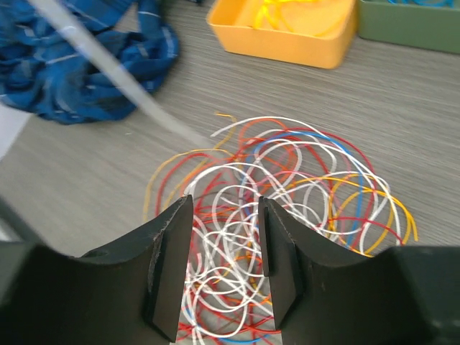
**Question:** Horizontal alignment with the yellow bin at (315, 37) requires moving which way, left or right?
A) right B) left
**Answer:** A

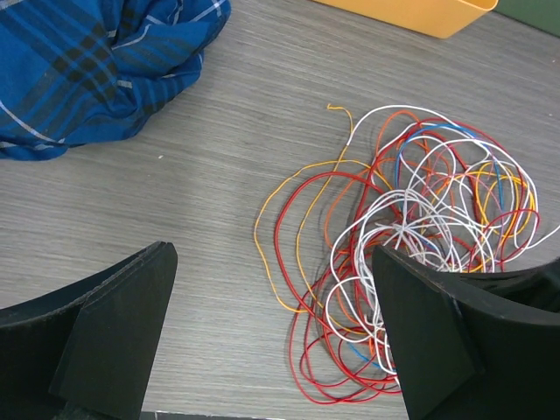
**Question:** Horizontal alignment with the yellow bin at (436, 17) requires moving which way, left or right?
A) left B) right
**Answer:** B

